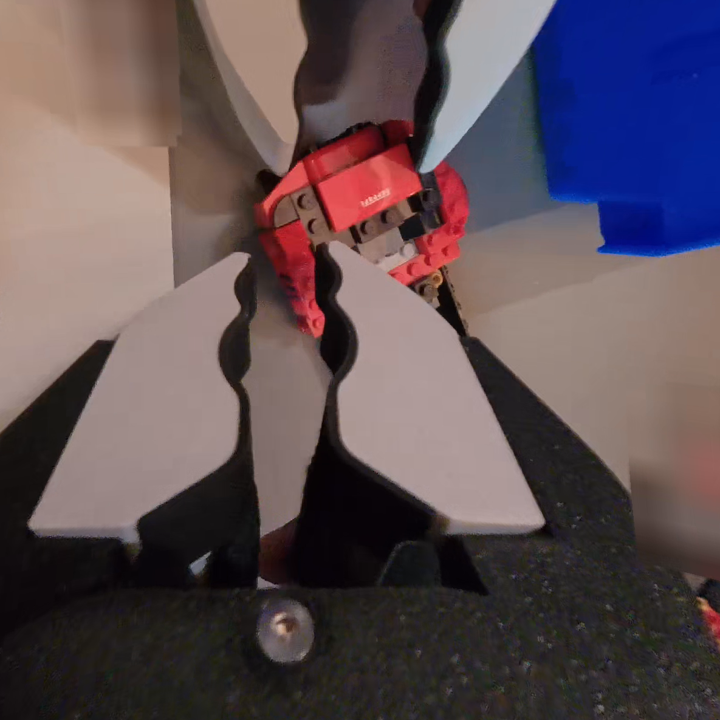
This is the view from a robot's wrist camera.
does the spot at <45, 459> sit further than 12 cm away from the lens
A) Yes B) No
B) No
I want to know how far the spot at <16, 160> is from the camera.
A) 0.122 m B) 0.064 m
A) 0.122 m
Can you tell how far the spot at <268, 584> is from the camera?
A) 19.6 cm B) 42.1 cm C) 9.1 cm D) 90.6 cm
A) 19.6 cm
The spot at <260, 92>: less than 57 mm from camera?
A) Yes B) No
B) No
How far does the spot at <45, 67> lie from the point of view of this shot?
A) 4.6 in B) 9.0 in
A) 4.6 in
